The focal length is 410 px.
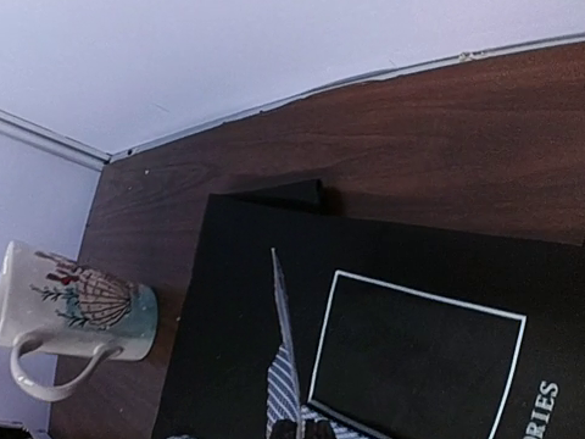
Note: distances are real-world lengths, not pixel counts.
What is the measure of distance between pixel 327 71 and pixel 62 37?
8.96 inches

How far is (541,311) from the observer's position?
5.30 inches

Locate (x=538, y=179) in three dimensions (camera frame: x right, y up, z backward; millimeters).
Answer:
(108, 17, -159)

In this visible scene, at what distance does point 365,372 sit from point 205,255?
15.2 centimetres

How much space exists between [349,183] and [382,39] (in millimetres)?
87

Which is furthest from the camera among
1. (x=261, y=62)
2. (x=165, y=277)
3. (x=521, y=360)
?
(x=165, y=277)

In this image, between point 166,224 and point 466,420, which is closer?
point 466,420

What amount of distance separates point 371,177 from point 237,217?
97 millimetres

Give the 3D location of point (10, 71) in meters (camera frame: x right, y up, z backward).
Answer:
(-0.323, 0.168, -0.376)

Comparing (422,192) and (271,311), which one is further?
(271,311)

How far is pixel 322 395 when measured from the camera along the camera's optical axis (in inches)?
7.74

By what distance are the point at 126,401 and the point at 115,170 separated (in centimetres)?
33.4

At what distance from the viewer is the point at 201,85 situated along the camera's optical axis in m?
0.333

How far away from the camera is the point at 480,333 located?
0.150m

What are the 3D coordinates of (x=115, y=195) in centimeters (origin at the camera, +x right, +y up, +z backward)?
(-24.1, 3.2, -52.6)

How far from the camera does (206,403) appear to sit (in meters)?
0.259

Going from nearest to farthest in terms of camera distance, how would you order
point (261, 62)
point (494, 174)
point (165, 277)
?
point (494, 174) → point (261, 62) → point (165, 277)

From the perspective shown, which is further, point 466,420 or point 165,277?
point 165,277

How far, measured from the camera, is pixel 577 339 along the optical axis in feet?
0.402

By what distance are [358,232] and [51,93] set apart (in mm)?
422

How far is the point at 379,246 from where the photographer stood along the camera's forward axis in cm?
19.4

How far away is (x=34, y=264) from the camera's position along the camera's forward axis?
27.8 centimetres

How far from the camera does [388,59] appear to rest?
9.24 inches
